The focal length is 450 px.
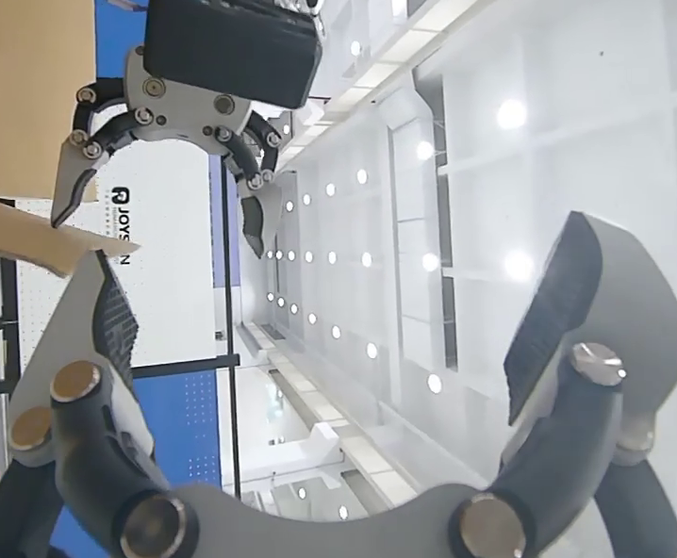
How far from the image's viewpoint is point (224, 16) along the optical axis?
160mm

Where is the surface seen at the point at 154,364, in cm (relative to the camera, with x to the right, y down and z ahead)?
(-95.8, 45.6, 239.1)

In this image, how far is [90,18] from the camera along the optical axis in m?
0.409

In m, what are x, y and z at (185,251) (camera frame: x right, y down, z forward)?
(-0.839, -0.109, 2.411)

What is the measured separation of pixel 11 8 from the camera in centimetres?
32.3

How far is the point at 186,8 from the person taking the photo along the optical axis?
156 millimetres

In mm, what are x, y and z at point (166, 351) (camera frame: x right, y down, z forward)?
(-905, 395, 2406)

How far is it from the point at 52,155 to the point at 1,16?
4.66 inches

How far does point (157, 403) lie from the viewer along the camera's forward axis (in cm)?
240.4

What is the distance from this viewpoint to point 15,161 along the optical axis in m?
0.346

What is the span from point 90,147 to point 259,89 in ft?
0.388

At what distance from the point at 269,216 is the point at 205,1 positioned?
134 mm

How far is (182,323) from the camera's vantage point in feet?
7.956

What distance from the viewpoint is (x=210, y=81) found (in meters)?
0.174

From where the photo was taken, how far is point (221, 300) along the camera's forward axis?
8.166ft
